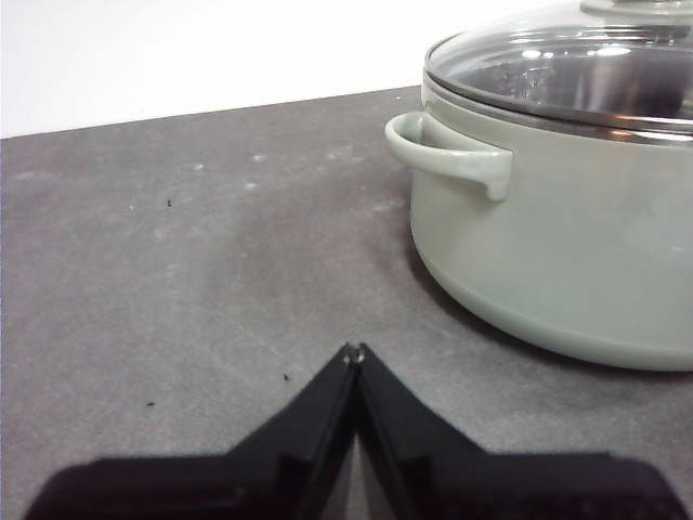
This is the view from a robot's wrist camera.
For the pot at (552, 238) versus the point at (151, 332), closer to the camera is the pot at (552, 238).
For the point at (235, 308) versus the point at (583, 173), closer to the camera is the point at (583, 173).
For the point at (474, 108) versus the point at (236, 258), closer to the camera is the point at (474, 108).
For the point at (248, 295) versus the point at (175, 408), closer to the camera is the point at (175, 408).
